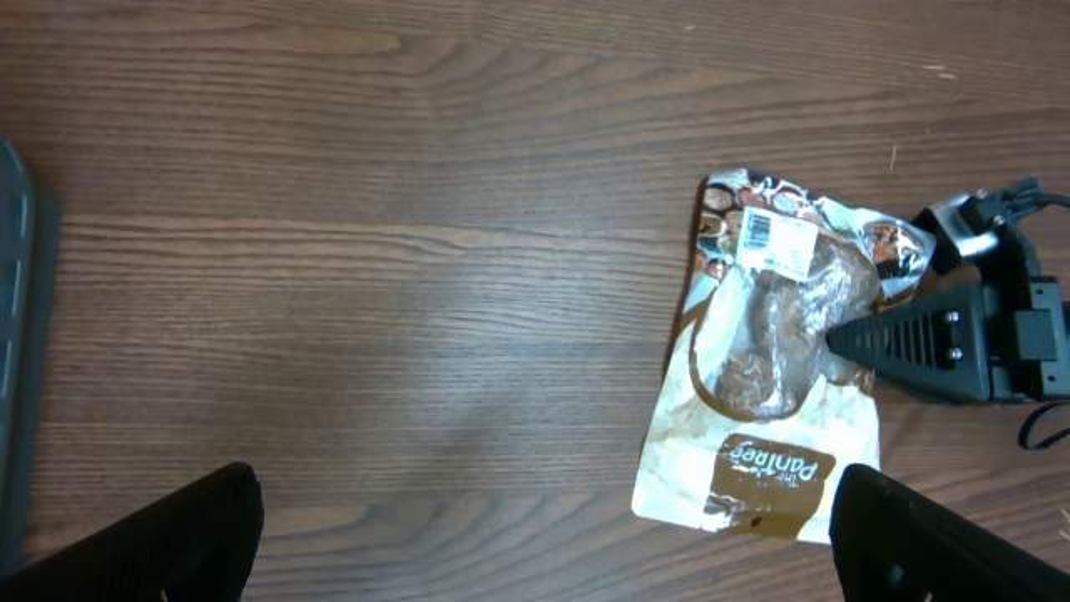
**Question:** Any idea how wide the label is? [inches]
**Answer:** I'd estimate 2.0 in.

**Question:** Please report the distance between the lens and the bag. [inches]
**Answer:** About 13.6 in from the camera.

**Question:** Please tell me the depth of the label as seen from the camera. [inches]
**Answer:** Around 13.9 in.

